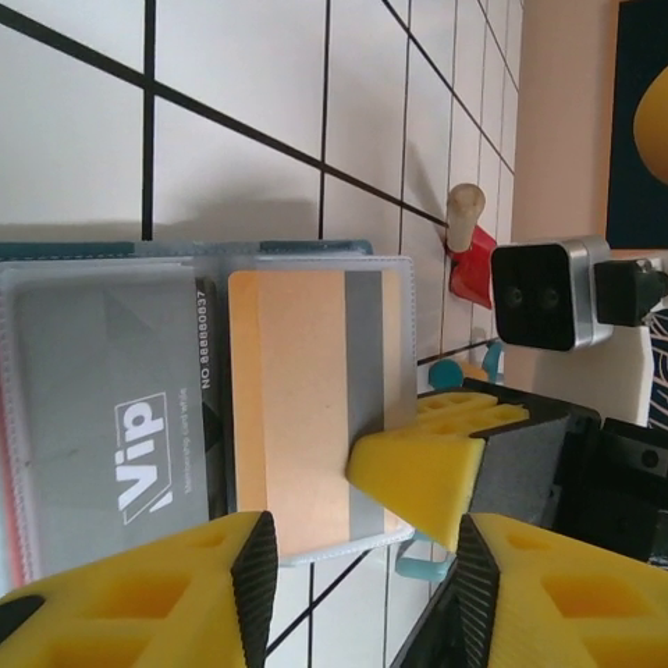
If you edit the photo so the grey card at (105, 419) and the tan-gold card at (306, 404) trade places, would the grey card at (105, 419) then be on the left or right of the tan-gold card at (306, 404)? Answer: Right
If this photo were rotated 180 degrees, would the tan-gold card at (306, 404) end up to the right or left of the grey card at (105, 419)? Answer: Left
